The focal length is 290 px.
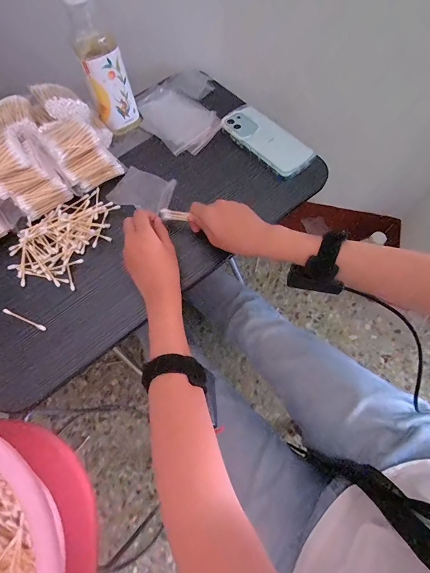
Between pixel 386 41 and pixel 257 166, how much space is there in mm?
221

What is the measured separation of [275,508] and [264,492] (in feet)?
0.076

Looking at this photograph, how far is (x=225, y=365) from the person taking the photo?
2.698ft

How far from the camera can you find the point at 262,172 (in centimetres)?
47.5

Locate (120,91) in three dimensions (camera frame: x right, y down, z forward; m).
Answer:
(-0.148, -0.305, 0.461)

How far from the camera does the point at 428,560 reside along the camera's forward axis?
0.858 ft

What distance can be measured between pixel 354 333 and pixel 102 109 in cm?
82.1

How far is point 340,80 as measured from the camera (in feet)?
1.669

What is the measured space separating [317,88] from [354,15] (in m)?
0.155

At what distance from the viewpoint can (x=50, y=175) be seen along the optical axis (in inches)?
16.19

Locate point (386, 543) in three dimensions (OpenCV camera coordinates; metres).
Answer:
(0.172, 0.258, 0.295)

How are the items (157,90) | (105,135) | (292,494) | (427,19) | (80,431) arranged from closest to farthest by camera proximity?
(427,19)
(292,494)
(105,135)
(157,90)
(80,431)

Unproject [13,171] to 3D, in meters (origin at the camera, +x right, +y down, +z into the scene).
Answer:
(-0.263, -0.151, 0.385)

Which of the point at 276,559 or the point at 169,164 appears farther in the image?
the point at 169,164

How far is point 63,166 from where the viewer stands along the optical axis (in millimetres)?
422

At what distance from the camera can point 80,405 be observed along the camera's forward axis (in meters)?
0.813

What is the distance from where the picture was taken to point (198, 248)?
44.5 cm

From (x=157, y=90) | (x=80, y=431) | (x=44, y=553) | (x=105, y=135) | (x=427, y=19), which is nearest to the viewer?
(x=44, y=553)

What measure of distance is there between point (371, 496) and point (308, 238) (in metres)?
0.291

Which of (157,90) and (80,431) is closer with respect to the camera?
(157,90)

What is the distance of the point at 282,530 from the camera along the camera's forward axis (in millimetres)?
369

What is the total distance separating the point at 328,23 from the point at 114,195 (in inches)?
16.40

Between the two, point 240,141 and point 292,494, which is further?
point 240,141
